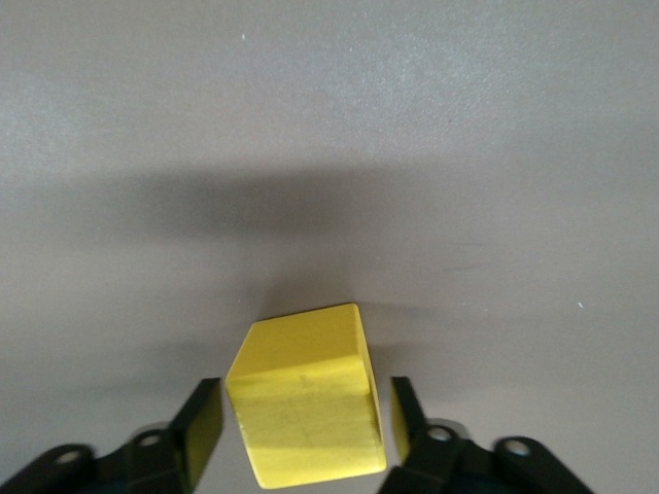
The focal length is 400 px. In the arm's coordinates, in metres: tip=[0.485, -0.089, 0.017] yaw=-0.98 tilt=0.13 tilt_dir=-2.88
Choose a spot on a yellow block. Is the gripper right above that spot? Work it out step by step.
Yellow block: pixel (301, 383)
Going straight down, the gripper lands at: (305, 393)
Error right in the picture ≈ 0.003 m
Error up in the picture ≈ 0.024 m
Picture right, in the arm's axes = (cos(yaw), sin(yaw)) = (cos(-0.98), sin(-0.98)) = (0.557, -0.830)
Picture up, in the arm's axes = (-sin(yaw), cos(yaw)) = (0.830, 0.557)
Move = error right × picture right + error up × picture up = 0.003 × (0.557, -0.830) + 0.024 × (0.830, 0.557) = (0.022, 0.011) m
New position = tip + move = (0.485, -0.089) + (0.022, 0.011) = (0.507, -0.078) m
Distance to move = √(0.022² + 0.011²) = 0.025 m
Lined up (within 0.02 m)? 0.025 ≥ 0.02, so no
